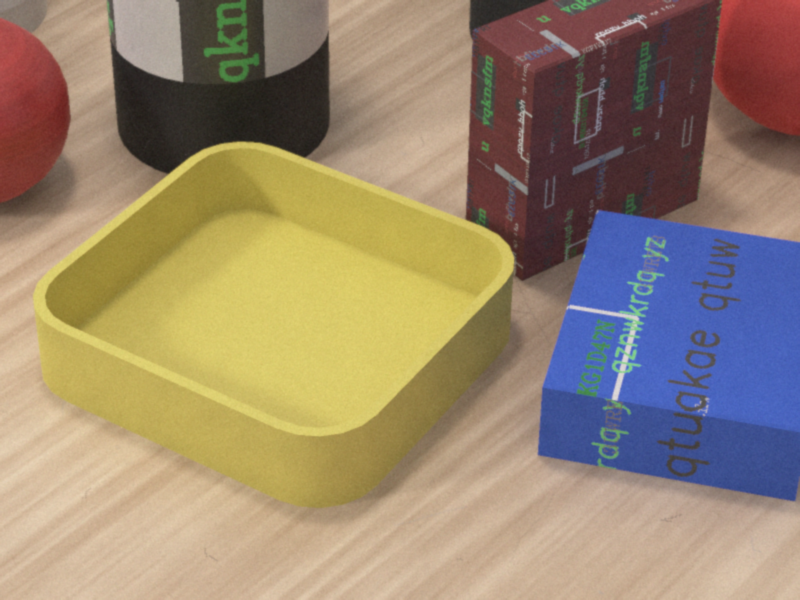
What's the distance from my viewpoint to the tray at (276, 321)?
27.1 in.
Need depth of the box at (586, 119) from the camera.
27.0 in.
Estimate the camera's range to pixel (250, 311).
27.2 in.
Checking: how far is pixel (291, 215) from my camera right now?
28.6 in.
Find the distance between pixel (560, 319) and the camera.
27.4 in.
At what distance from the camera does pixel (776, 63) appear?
28.9 in.
